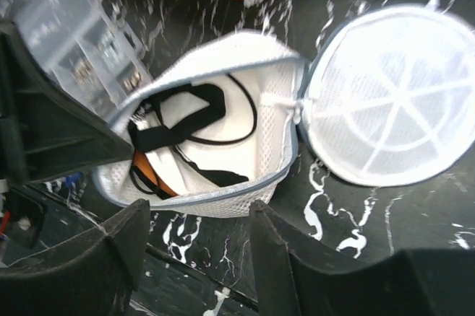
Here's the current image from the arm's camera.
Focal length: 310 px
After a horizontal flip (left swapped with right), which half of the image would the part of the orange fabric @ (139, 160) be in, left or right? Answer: right
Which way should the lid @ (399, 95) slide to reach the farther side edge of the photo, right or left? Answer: left
